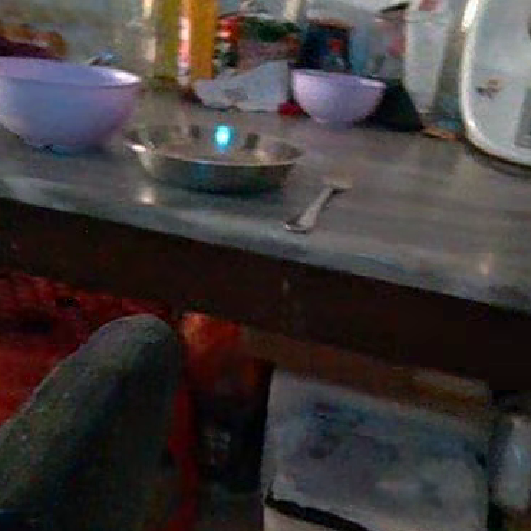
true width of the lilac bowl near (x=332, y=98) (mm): 71
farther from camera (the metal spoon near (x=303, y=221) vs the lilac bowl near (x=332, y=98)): lilac bowl
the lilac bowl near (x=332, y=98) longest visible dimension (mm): 125
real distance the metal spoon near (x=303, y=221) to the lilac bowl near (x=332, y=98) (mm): 459
